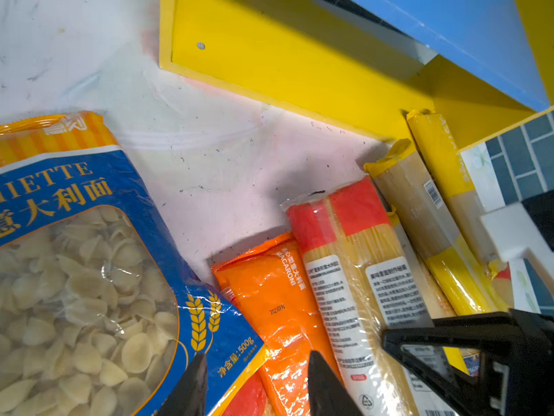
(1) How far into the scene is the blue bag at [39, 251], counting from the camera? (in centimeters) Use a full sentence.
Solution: The z-distance from the camera to the blue bag at [39, 251] is 13.3 cm.
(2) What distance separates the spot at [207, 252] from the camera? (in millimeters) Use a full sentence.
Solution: The z-distance from the camera to the spot at [207, 252] is 231 mm.
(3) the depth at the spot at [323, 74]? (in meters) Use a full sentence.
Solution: The spot at [323, 74] lies at roughly 0.379 m from the camera.
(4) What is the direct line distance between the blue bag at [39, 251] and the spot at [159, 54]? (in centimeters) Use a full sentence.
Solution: Measured point to point, the blue bag at [39, 251] and the spot at [159, 54] are 23.3 cm apart.
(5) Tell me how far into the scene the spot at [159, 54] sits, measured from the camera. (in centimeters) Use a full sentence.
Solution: In this image, the depth of the spot at [159, 54] is roughly 26.9 cm.
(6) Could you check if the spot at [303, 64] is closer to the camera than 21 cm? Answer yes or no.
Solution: No
